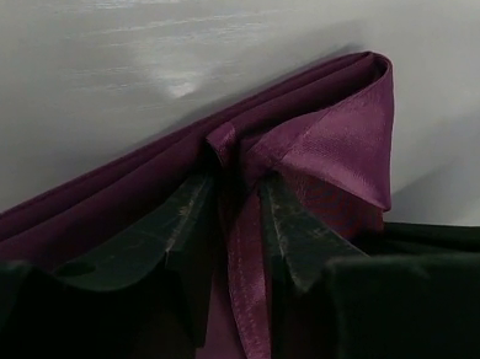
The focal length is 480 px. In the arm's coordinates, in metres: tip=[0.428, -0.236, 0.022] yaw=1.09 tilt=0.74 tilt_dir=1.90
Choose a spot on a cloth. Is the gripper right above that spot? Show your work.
Cloth: at (318, 128)
Where the gripper would land: (238, 176)
Offset right in the image ~ 0.024 m
Offset up in the image ~ 0.014 m
Image right, in the arm's axes = (cos(yaw), sin(yaw)) = (cos(1.09), sin(1.09)) = (0.462, 0.887)
Image up, in the arm's axes = (-sin(yaw), cos(yaw)) = (-0.887, 0.462)
Move = offset right * image right + offset up * image up = 0.024 * (0.462, 0.887) + 0.014 * (-0.887, 0.462) = (-0.001, 0.028) m
Goal = tip + move = (0.428, -0.236) + (-0.001, 0.028) = (0.427, -0.208) m
Length of the move = sqrt((-0.001)**2 + 0.028**2) = 0.028 m
Lined up (within 0.02 m)? 0.028 >= 0.02, so no
